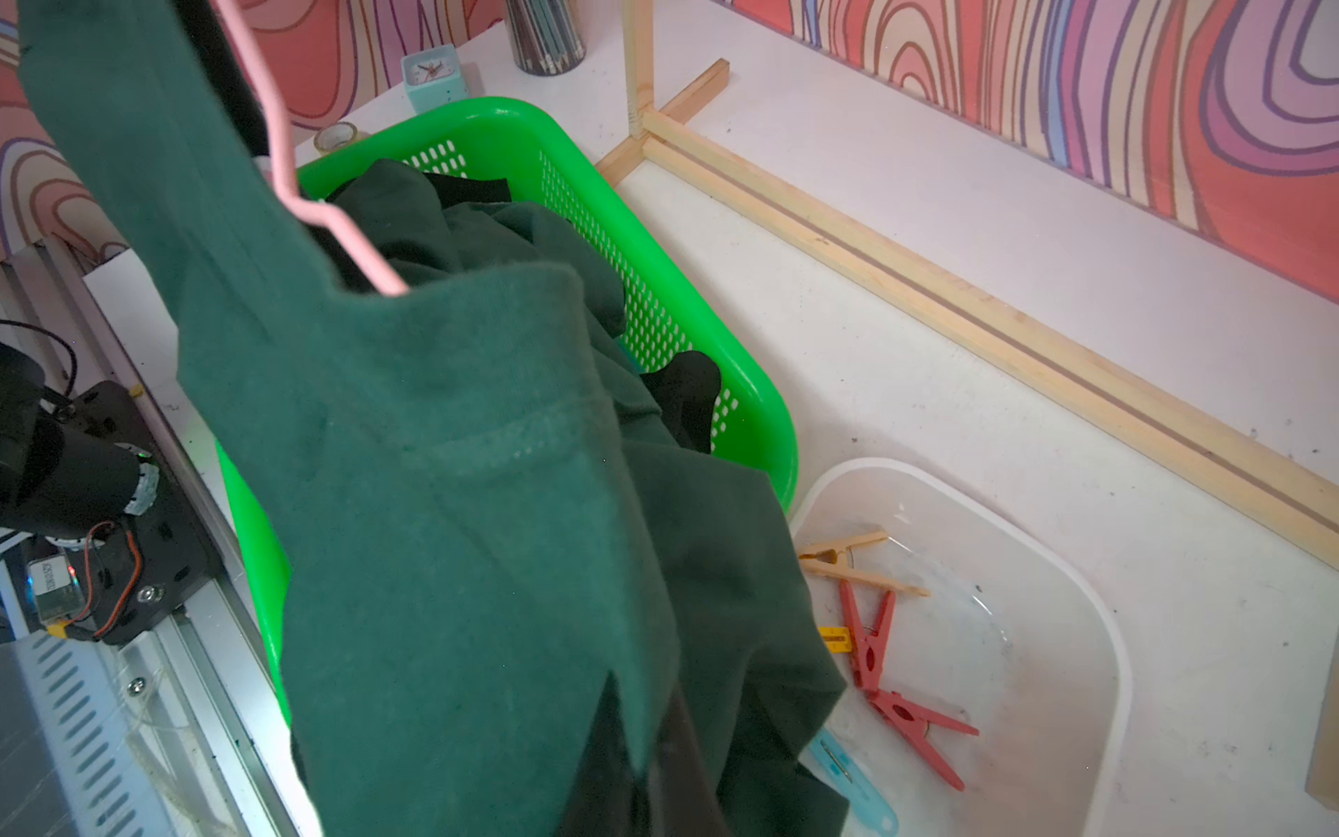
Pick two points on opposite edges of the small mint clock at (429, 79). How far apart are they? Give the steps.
Actual size ≈ 6.1 cm
Endpoints: (405, 87), (460, 70)
Apparent size = √((460 − 405)² + (87 − 70)²) = 58 px
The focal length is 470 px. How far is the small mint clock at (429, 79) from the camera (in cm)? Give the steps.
Depth = focal length × actual size ÷ apparent size = 470 × 6.1 ÷ 58 = 49.4 cm
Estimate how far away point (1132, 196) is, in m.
0.447
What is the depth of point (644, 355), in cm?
31.6
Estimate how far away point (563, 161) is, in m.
0.336
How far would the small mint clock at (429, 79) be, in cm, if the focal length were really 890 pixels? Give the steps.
Depth = focal length × actual size ÷ apparent size = 890 × 6.1 ÷ 58 = 93.6 cm
